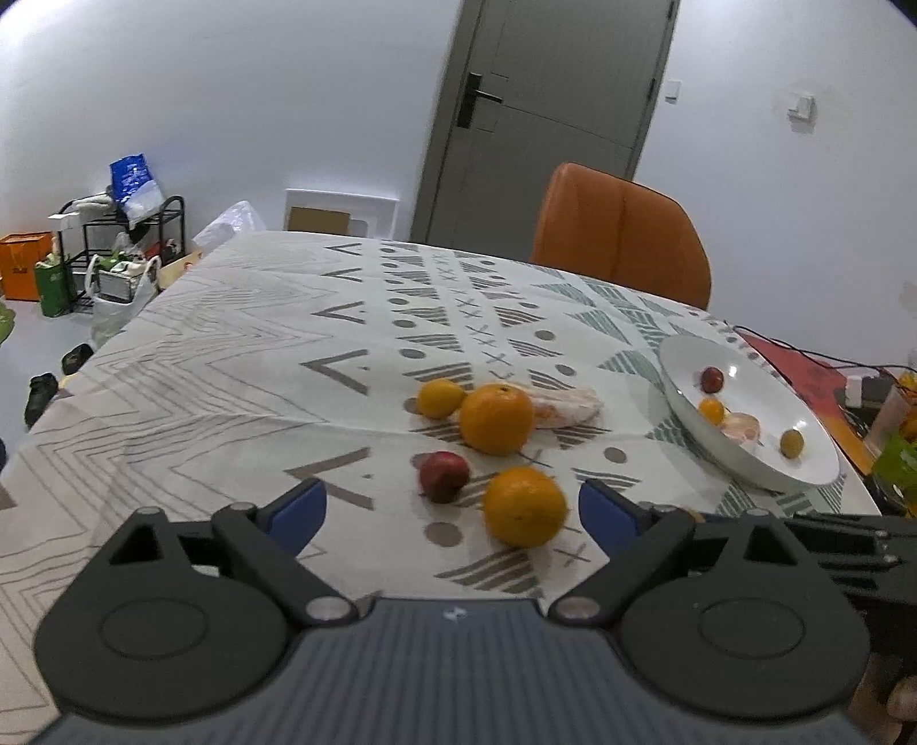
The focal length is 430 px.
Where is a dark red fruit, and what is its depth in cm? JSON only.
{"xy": [443, 476], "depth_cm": 19.6}
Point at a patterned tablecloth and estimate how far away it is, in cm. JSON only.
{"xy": [230, 356], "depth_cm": 25.3}
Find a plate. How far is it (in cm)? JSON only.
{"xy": [768, 396], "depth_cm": 35.3}
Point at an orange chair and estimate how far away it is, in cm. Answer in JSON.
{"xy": [619, 230], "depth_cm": 82.3}
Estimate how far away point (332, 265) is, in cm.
41.6
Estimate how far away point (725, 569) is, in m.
0.061
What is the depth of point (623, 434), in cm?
28.2
